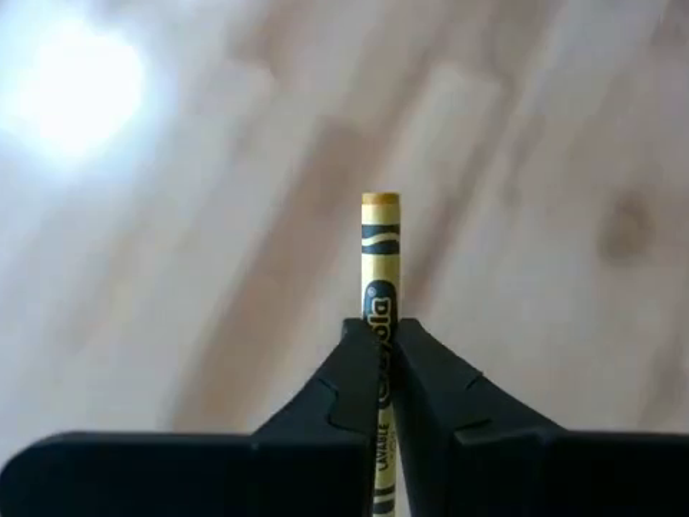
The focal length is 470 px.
Q1. Let me know the depth of point [398, 241].
a. 10.2 centimeters b. 5.2 centimeters
A1. a. 10.2 centimeters

Q2. In terms of depth, which comes first from the camera: point [132, 257] or point [488, 366]?
a. point [132, 257] b. point [488, 366]
A2. b. point [488, 366]

Q3. In this image, is point [105, 395] over 9.1 centimeters away from the camera?
a. No b. Yes
A3. b. Yes

Q4. Looking at this photo, what's the depth of point [320, 481]?
a. 3.5 centimeters b. 1.0 centimeters c. 1.9 centimeters
A4. a. 3.5 centimeters

Q5. What's the range from the camera to point [316, 154]?
a. 7.5 centimeters b. 13.2 centimeters c. 41.7 centimeters d. 23.5 centimeters
A5. d. 23.5 centimeters

Q6. please estimate depth for point [679, 240]
a. 18.8 centimeters b. 8.6 centimeters
A6. a. 18.8 centimeters

